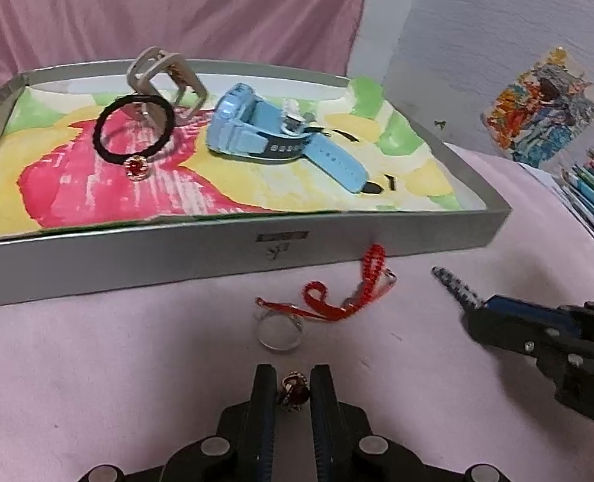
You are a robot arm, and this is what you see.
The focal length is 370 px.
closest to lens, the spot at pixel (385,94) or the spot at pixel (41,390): The spot at pixel (41,390)
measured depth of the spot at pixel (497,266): 0.235 meters
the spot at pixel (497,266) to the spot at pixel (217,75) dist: 0.298 meters
